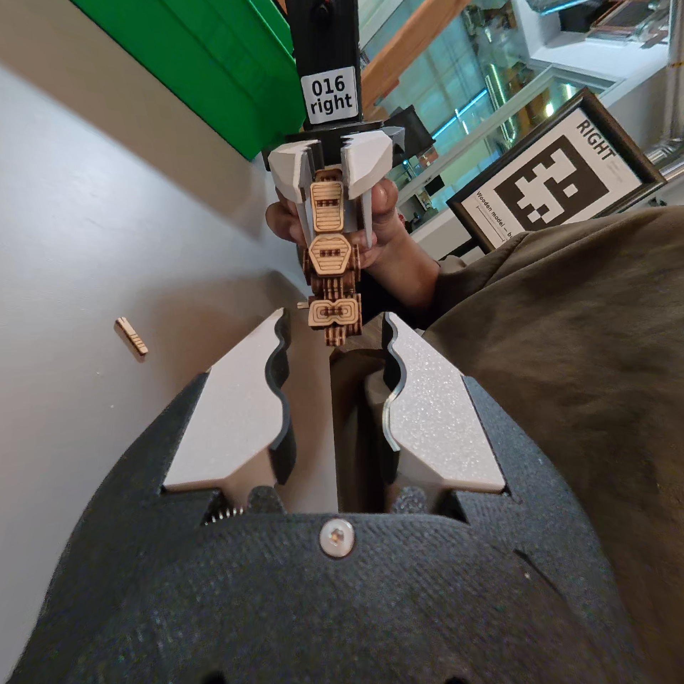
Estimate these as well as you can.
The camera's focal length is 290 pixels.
(1) distance from the point at (406, 264) to the point at (473, 140) (mm)? Leave out the unit.
Solution: 3812
(2) From the camera's point of view, which is nearer: the point at (19, 340) or the point at (406, 264)?
Solution: point at (19, 340)
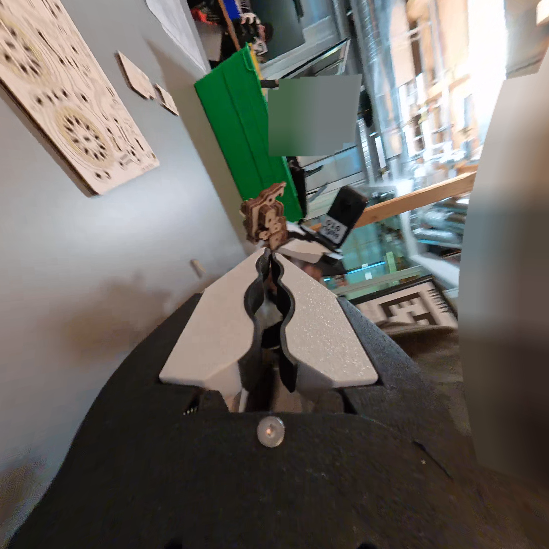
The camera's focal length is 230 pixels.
(3) distance from the point at (441, 212) to the point at (405, 326) (mm)? Leave out the unit.
Solution: 3858
(4) From the camera's point of view, which is nearer: the point at (30, 381) or the point at (405, 326)?
Solution: point at (30, 381)
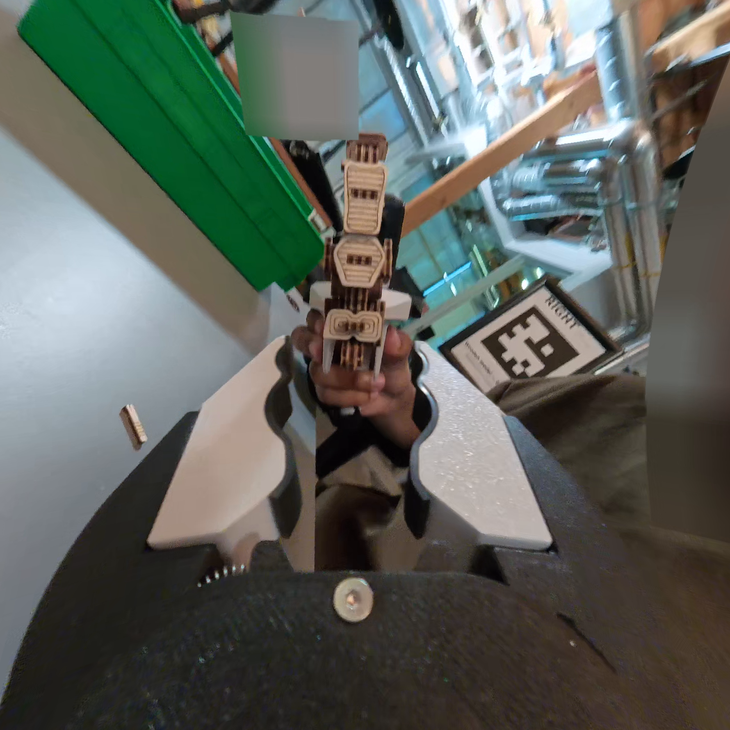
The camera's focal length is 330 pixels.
(5) distance from the point at (148, 441) to the point at (484, 199) (mm)? Leave out the unit.
Solution: 4589
(6) From the camera's point of view, which is nearer: the point at (126, 356) or the point at (564, 367)?
Solution: point at (126, 356)
